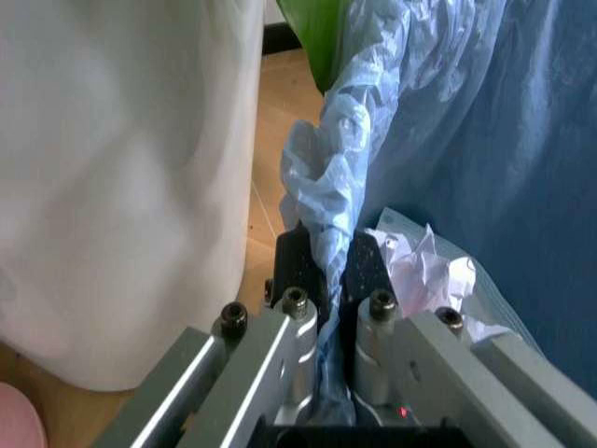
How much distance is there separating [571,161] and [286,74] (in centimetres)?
70.6

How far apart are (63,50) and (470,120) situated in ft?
0.763

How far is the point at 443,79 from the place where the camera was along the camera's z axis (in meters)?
0.175

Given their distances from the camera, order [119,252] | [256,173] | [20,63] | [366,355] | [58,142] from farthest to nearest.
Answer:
1. [256,173]
2. [119,252]
3. [58,142]
4. [20,63]
5. [366,355]

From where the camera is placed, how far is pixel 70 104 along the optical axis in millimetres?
154

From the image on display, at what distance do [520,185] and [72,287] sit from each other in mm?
341

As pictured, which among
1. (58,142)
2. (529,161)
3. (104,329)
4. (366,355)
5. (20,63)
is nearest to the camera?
(366,355)

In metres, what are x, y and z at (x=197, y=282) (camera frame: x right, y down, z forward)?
(-0.111, 0.048, 0.337)

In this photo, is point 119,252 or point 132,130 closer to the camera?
point 132,130

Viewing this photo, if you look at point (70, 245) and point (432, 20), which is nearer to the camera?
point (432, 20)

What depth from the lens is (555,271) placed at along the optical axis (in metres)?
0.204

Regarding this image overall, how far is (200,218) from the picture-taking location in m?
0.278

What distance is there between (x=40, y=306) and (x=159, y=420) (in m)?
0.264

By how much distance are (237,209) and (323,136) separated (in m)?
0.245

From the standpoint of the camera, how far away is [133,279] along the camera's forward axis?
0.868ft

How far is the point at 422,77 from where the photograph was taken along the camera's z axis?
163 mm

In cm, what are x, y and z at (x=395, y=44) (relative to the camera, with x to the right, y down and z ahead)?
(3.9, -5.4, 11.9)

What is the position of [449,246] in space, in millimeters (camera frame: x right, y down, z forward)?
(122, 13, 241)

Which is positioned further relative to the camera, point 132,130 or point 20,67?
point 132,130

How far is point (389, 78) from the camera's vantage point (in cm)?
12.0

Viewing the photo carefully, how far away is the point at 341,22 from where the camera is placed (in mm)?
126

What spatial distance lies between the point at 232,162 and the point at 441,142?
0.584 ft

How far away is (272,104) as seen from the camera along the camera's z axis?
0.740 metres
